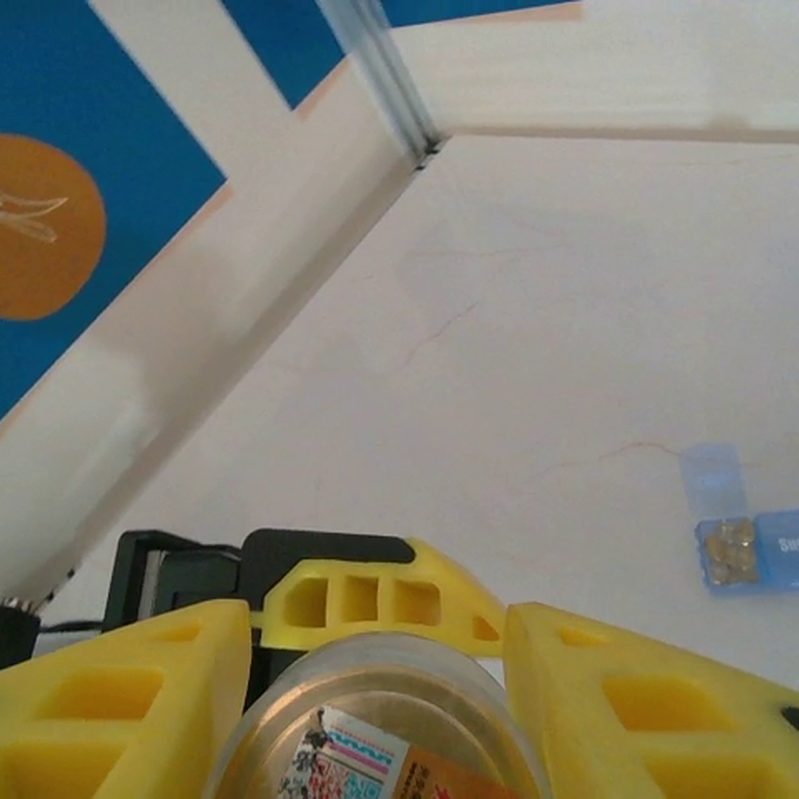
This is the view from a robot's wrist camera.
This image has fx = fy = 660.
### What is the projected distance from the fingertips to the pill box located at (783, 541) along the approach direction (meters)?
0.196

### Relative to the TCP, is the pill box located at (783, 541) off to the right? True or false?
True

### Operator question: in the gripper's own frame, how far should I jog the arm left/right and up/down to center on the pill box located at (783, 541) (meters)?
right by 0.207, then down by 0.142

